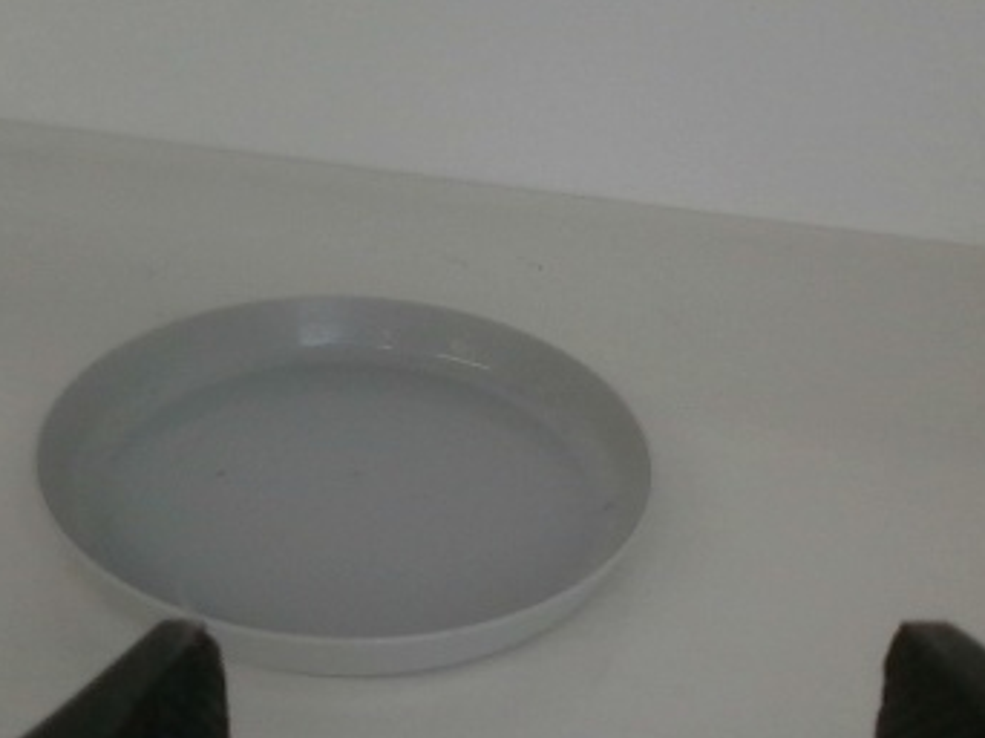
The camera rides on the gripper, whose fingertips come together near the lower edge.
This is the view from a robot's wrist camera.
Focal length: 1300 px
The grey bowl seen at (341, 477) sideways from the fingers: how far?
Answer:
Best guess: 5.6 cm to the left.
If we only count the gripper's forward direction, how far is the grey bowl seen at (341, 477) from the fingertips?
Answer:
I'd say 27.6 cm.
